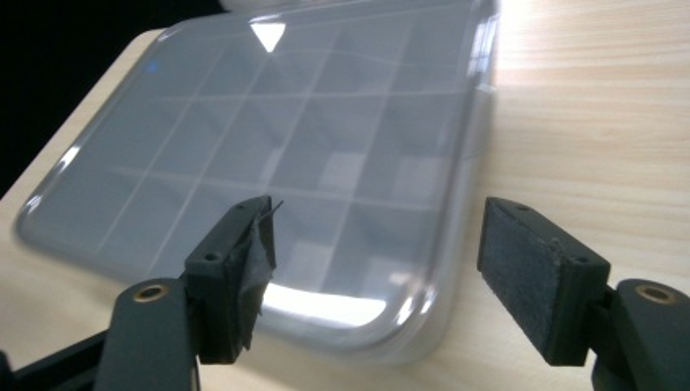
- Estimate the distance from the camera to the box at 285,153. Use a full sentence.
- The picture puts the box at 285,153 at a depth of 234 mm.
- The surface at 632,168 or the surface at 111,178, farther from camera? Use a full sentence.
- When the surface at 632,168 and the surface at 111,178 are compared by camera distance, the farther is the surface at 111,178.
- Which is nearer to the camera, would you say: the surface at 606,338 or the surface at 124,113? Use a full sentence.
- Of the surface at 606,338 and the surface at 124,113, the one in front from the camera's view is the surface at 606,338.
